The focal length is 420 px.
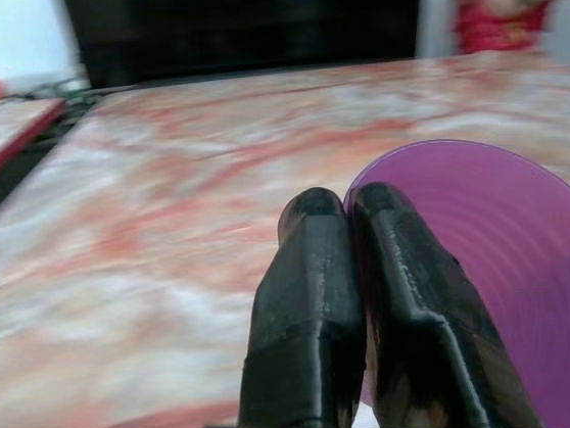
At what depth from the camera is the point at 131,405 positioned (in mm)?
219

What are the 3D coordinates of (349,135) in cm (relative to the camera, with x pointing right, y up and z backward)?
(8.2, 9.9, -52.0)

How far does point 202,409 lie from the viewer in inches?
8.44

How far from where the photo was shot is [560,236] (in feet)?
0.37

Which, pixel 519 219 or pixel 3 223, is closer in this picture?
pixel 519 219

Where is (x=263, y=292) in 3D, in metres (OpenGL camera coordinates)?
(-0.004, -0.013, -0.069)

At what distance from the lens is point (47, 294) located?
30.2 centimetres

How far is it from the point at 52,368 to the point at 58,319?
44 millimetres

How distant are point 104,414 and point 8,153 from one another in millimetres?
563

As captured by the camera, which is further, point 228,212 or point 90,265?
point 228,212

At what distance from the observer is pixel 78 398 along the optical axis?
22.5cm

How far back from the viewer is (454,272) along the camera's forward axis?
6.7 centimetres

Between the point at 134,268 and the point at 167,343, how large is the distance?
0.294 feet

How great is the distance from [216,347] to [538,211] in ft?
0.63

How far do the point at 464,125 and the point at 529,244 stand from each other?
44.8 cm

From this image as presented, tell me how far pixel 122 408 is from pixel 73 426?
2.4cm

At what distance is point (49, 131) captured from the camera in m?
0.81

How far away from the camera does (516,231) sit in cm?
12.0

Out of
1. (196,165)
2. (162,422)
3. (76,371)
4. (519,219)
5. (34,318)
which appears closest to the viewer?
(519,219)

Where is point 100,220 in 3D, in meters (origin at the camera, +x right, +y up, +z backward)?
(-0.175, -0.006, -0.390)

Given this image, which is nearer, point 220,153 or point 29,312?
point 29,312

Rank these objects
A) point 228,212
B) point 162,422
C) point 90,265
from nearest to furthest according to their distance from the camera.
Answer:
point 162,422, point 90,265, point 228,212

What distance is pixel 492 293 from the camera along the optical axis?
12.6cm
